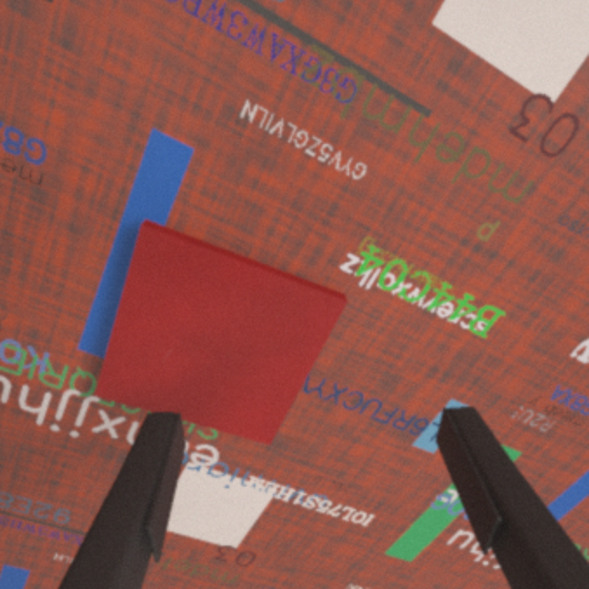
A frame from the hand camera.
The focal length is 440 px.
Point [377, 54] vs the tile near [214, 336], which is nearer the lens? Point [377, 54].
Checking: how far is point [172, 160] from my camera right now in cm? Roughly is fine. 17 cm.
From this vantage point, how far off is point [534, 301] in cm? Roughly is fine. 20 cm.
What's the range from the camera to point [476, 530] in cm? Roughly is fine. 11 cm.
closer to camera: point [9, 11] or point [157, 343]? Point [9, 11].
